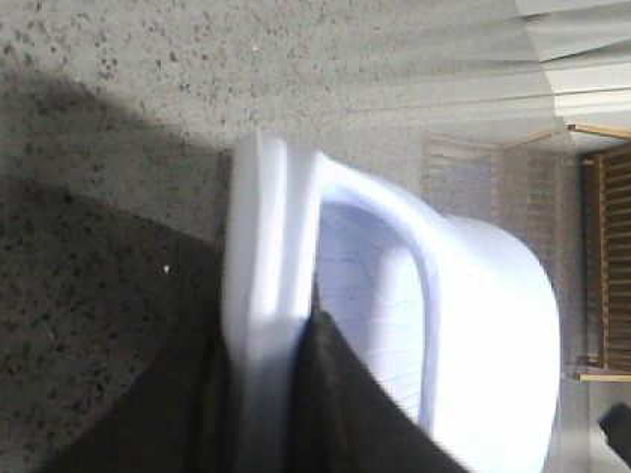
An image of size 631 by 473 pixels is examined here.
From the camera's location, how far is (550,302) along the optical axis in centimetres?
22.4

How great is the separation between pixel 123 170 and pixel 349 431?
0.402ft

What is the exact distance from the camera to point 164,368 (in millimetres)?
98

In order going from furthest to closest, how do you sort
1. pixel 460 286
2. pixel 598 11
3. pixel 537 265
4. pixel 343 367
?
pixel 598 11, pixel 537 265, pixel 460 286, pixel 343 367

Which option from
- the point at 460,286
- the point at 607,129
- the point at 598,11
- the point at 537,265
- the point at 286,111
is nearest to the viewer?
the point at 460,286

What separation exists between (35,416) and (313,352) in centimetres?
8.4

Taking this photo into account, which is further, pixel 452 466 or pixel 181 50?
pixel 181 50

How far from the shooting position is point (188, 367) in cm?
9.7

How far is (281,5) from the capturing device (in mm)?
275

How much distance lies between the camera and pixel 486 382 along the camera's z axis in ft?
0.60

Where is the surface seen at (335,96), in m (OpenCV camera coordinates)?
(0.009, -0.062, 0.326)

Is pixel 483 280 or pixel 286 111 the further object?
pixel 286 111

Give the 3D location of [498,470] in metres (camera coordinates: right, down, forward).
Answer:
(0.045, 0.057, 0.190)

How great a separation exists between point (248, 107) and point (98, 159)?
0.08 meters

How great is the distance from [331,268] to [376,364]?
0.093 feet

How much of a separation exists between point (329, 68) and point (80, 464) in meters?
0.27

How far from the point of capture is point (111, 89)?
0.18 metres

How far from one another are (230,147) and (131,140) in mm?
53

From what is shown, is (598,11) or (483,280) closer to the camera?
(483,280)

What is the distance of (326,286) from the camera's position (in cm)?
19.8

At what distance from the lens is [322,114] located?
31.3 cm

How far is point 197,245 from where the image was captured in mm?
219

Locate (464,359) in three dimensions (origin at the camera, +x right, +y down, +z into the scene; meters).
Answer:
(0.034, 0.028, 0.173)
